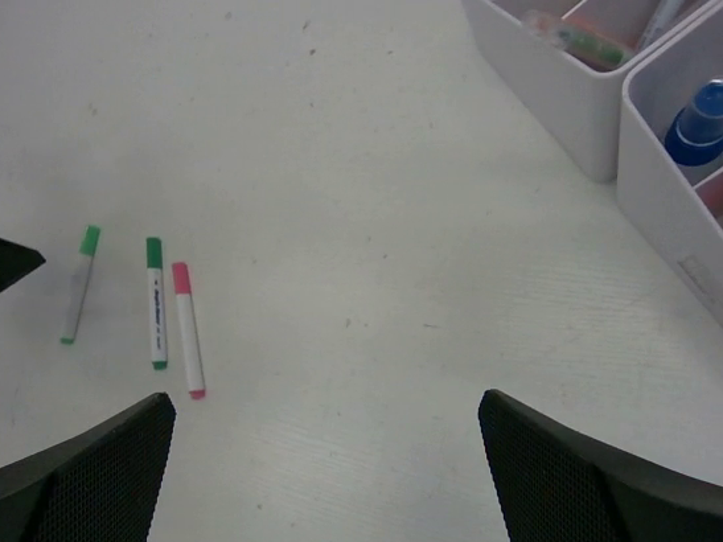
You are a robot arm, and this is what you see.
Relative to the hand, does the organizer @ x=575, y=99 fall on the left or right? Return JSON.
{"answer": "right"}

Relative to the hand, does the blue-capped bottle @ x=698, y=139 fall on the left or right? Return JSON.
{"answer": "right"}

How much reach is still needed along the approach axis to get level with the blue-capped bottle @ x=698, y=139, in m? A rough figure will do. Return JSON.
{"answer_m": 0.11}

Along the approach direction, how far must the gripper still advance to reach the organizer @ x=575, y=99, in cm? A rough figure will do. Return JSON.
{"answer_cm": 16}

